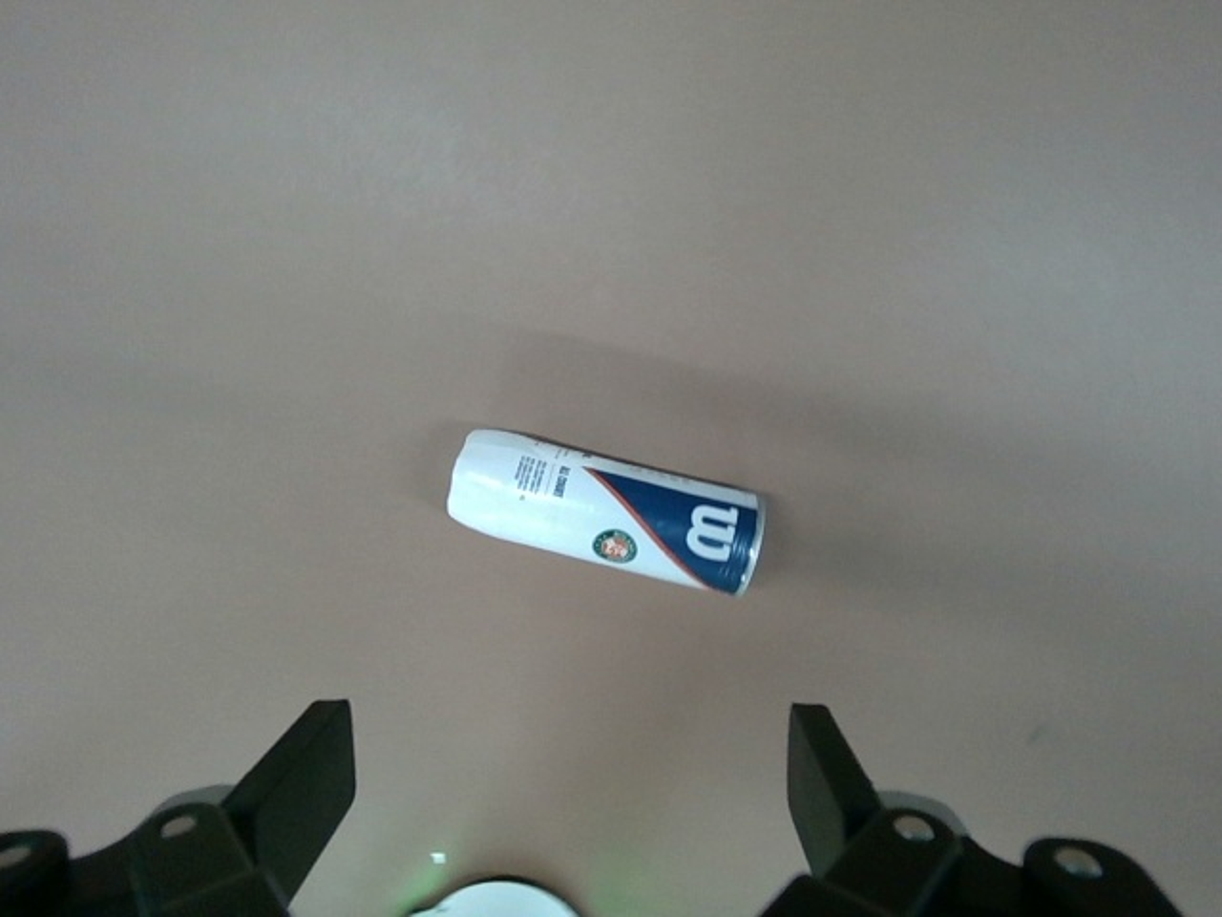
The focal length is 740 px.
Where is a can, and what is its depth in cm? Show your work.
Pixel: (531, 491)
Opposite edges: (452, 472), (758, 548)
Apparent size = √((758 - 452)² + (548 - 472)²) = 315 px
True size ≈ 21.1 cm
Distance from the camera = focal length × true size / apparent size = 740 × 21.1 / 315 = 49.6 cm
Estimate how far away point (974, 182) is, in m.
0.498
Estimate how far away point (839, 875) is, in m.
0.092
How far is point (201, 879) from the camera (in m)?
0.091
